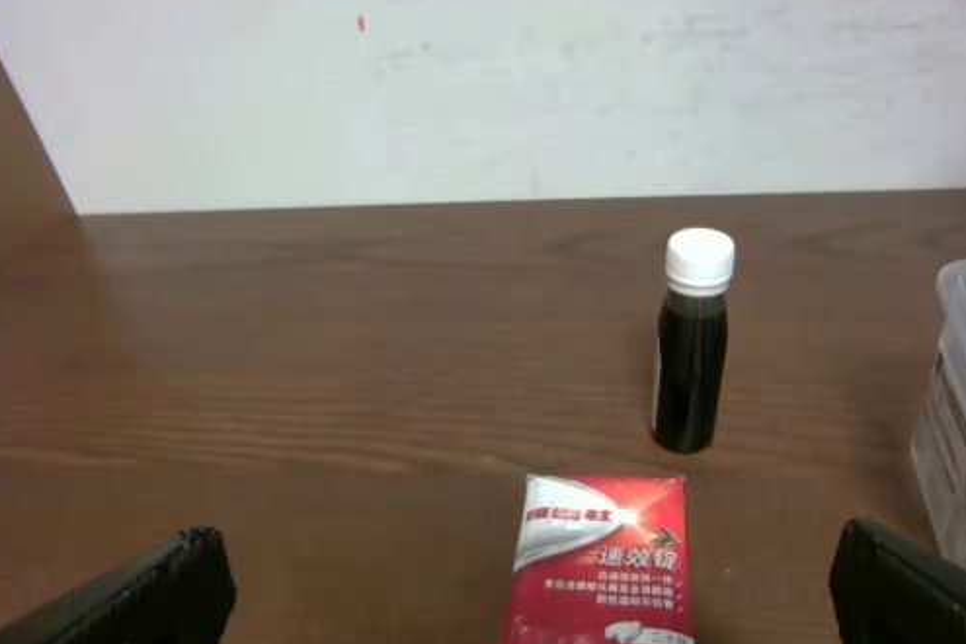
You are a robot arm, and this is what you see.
Which lies nearer to the arm's fingertips, the white cap or the red box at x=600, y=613? Answer in JSON.
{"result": "red box"}
